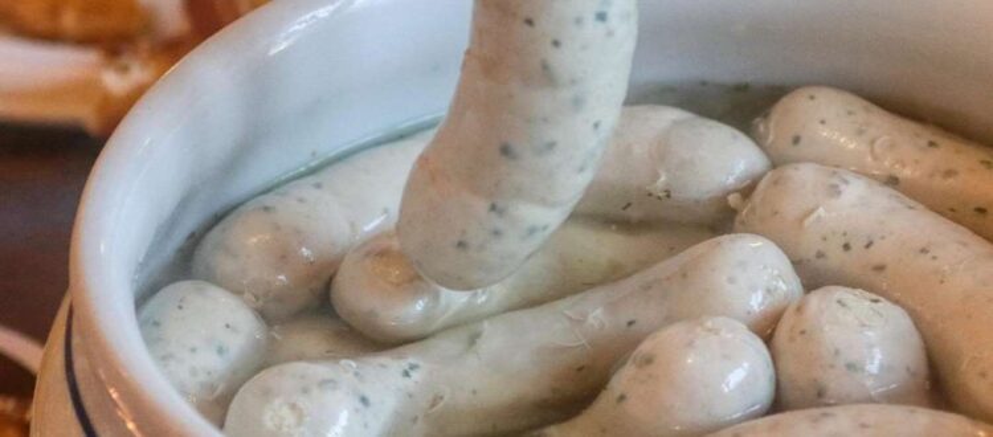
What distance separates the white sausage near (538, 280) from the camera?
0.573 meters

